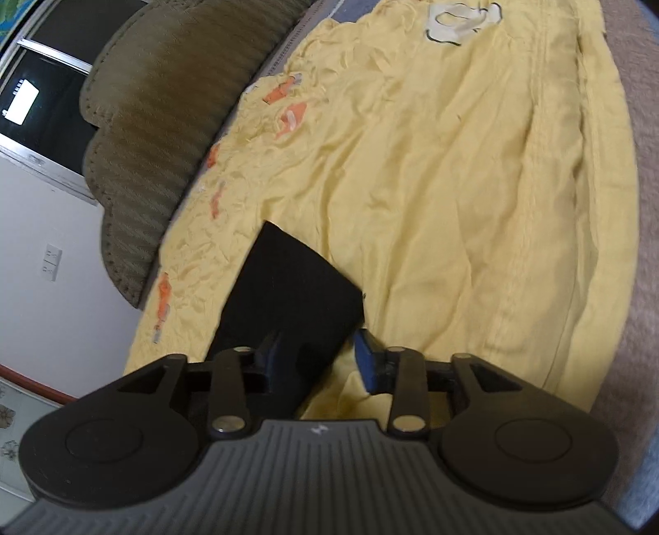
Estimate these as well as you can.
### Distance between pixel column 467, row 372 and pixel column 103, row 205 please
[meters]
That's roughly 1.523 m.

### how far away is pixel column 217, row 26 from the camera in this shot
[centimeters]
Pixel column 217, row 26 sits about 114.4 cm away.

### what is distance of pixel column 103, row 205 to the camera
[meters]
Roughly 1.126 m.

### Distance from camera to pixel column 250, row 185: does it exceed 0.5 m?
no

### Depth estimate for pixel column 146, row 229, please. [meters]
Pixel column 146, row 229 sits about 1.260 m away.

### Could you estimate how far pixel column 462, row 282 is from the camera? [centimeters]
The depth is 13.0 cm.

